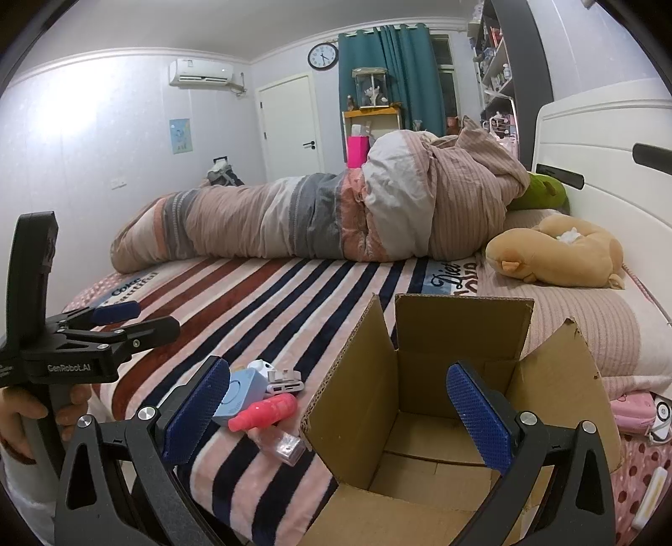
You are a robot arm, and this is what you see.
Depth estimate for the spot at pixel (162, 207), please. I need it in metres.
0.790 m.
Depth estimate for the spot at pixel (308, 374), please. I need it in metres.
0.385 m.
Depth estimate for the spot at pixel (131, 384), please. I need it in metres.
0.352 m.
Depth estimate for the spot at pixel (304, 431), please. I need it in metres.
0.125 m.
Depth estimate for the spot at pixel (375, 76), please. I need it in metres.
2.079 m.
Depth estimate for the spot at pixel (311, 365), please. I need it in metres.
0.401 m.
